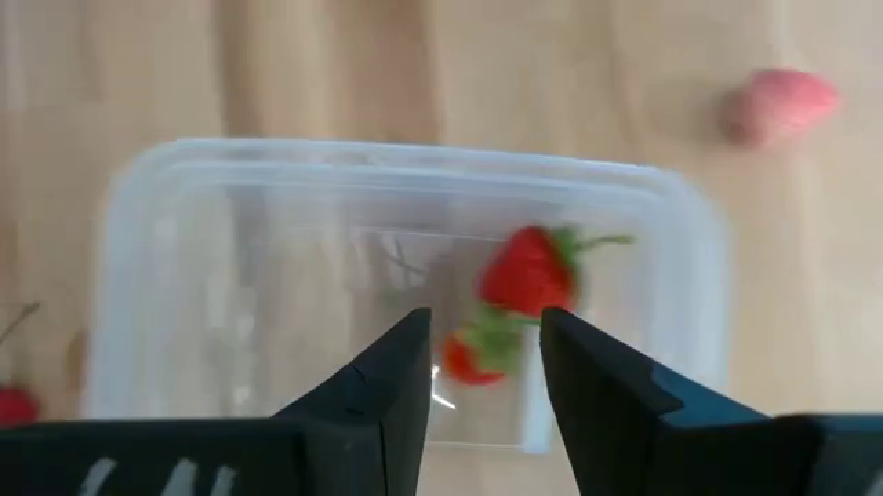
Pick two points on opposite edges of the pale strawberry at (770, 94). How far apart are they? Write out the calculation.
Real size ≈ 2.8 cm
Edges: (756, 72), (796, 136)
Apparent size = √((796 - 756)² + (136 - 72)²) = 75 px
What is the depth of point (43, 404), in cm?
17.2
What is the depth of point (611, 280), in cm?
16.9
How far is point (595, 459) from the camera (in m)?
0.075
